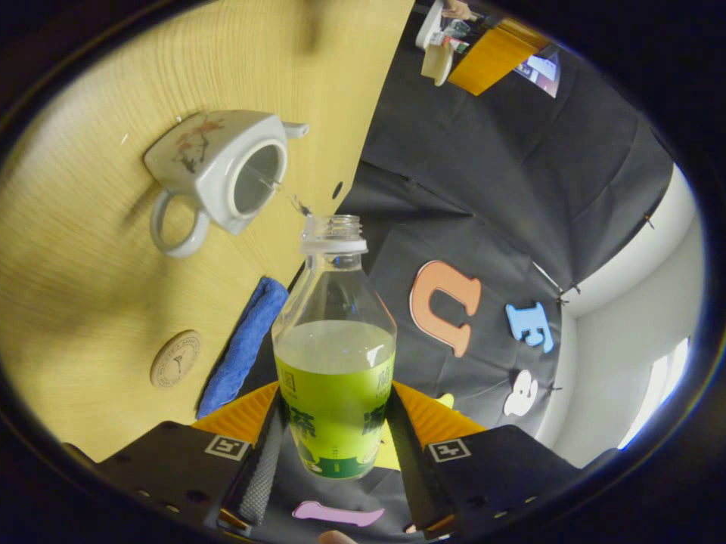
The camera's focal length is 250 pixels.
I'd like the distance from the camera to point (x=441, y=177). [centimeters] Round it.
Maybe 87 centimetres.

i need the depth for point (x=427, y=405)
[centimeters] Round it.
I'd say 10 centimetres.

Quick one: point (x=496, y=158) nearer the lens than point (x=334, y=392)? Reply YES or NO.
NO

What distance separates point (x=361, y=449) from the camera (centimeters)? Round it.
Around 10 centimetres.

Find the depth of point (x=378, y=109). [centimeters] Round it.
I'd estimate 63 centimetres.

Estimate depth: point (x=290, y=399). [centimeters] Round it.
That's 10 centimetres.

